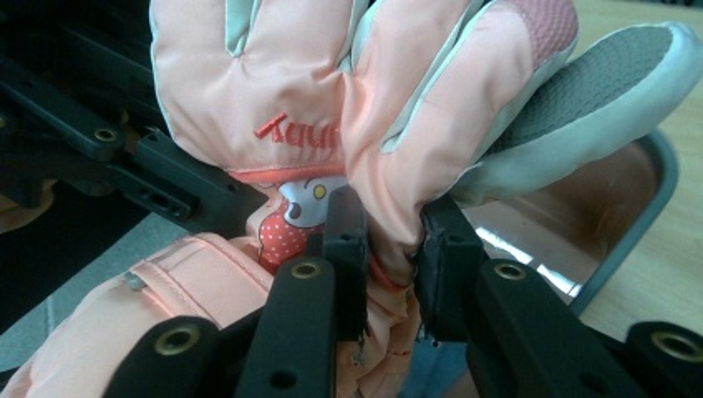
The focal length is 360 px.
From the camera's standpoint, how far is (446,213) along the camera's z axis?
3.31 inches

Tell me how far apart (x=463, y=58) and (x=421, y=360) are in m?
0.187

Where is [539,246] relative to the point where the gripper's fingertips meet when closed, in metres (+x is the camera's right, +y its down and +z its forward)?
(0.114, 0.024, 0.121)

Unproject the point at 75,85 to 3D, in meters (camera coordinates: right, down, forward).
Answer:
(-0.089, -0.036, 0.115)

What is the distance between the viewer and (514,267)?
7.0 centimetres

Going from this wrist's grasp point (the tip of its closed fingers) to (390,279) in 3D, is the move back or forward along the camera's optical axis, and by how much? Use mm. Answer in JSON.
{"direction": "back", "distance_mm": 20}

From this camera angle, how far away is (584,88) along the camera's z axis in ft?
0.266

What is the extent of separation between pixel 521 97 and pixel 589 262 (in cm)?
18.8

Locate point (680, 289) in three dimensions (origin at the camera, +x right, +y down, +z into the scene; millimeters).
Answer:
(182, 50, 197)

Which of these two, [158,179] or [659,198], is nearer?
[158,179]

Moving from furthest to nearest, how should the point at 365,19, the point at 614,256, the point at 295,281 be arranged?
the point at 614,256 > the point at 365,19 > the point at 295,281

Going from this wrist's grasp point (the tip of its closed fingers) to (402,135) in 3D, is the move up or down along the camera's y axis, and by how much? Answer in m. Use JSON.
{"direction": "up", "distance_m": 0.021}

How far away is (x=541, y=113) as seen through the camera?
0.281 feet

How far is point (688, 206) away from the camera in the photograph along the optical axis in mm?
218

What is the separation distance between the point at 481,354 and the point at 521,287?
0.59 inches

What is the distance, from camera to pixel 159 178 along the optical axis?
0.299ft

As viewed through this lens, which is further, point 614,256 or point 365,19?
point 614,256

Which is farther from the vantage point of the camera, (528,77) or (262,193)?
(262,193)

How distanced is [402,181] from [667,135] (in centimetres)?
26.4

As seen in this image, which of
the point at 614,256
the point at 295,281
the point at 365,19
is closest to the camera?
the point at 295,281

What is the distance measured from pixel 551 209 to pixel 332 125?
0.677 ft

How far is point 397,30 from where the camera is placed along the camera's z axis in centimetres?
7.7

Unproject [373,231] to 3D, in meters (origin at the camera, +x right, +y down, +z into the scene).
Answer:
(0.006, 0.008, 0.089)

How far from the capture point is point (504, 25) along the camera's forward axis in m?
0.072

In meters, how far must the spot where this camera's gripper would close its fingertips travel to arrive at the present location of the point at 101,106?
0.100

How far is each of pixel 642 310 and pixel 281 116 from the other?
0.740ft

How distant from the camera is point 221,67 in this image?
88 mm
